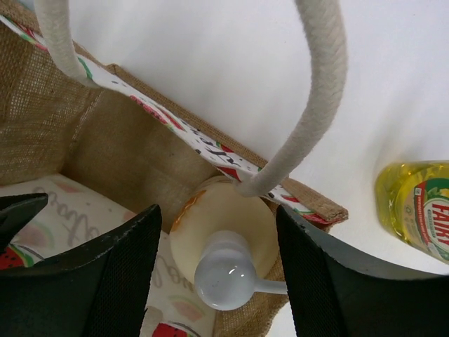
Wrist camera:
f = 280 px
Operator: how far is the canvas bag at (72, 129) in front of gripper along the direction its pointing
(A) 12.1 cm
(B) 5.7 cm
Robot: A
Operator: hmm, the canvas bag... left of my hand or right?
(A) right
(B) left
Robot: B
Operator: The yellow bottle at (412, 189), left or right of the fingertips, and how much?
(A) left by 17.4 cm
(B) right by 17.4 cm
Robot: B
